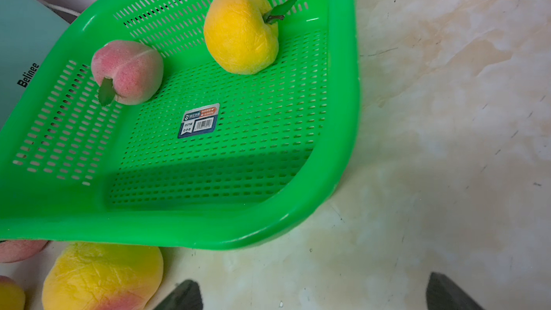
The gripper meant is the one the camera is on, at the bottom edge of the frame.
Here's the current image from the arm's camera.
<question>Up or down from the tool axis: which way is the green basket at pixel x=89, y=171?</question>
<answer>Shift down.</answer>
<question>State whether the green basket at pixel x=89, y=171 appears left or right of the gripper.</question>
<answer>Hmm, left.</answer>
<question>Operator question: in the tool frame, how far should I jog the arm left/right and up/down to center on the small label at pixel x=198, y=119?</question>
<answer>You'd move 13.6cm to the left and 2.3cm down.</answer>
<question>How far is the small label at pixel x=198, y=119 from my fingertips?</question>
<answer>About 25.9cm.</answer>
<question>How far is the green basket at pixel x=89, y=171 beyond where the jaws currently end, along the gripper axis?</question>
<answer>Close to 20.1cm.</answer>
